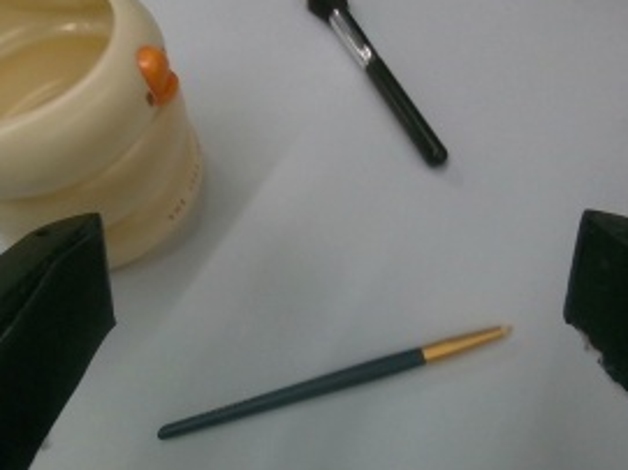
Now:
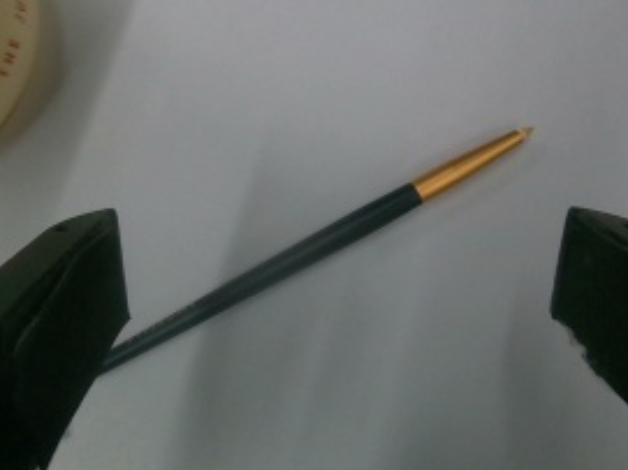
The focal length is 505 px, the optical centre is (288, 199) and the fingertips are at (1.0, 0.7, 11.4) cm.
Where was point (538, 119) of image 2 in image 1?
[516, 321]
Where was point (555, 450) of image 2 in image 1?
out of view
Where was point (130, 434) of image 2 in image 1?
out of view
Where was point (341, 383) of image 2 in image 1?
out of view
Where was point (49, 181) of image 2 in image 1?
[173, 291]
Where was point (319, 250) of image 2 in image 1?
[339, 383]
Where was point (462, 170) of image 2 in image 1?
[457, 345]
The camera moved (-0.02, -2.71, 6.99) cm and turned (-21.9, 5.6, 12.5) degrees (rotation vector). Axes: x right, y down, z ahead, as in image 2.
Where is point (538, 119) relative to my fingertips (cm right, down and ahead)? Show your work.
Same point in image 1: (516, 321)
Lens distortion: small
Without the rotation = (516, 321) rotated by (21.9, -5.6, -12.5) degrees = (458, 81)
Shift in x = 458 - 538 = -80 px
Pixels from centre = 458 - 288 = 170 px
Depth = (focal length * move right - pixels from centre * move ahead) / shift = (505 * (-0.02) - 170 * 6.99) / (-80) = (-10.1 - 1188.3) / (-80) = -1198.4 / (-80) = 15.0 cm
Right of the camera = (x - centre x) * depth / focal length = (538 - 288) * 15.0 / 505 = 7.4 cm
Down from the camera = (y - centre y) * depth / focal length = (119 - 199) * 15.0 / 505 = -2.4 cm
From the fingertips = (right, down, depth) - fingertips = (7.4, -2.4, 15.0) - (1.0, 0.7, 11.4) = (6.4, -3.1, 3.6) cm
Would closing now pinch that exact spot? no
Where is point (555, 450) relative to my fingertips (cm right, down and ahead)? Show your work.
Same point in image 1: out of view, so can't triangulate
Depth ~ 14.2 cm
Right of the camera = (x - centre x) * depth / focal length = (555 - 288) * 14.2 / 505 = 7.5 cm
Down from the camera = (y - centre y) * depth / focal length = (450 - 199) * 14.2 / 505 = 7.1 cm
From the fingertips = (right, down, depth) - fingertips = (7.5, 7.1, 14.2) - (1.0, 0.7, 11.4) = (6.5, 6.4, 2.8) cm
Would closing now pinch that exact spot? no
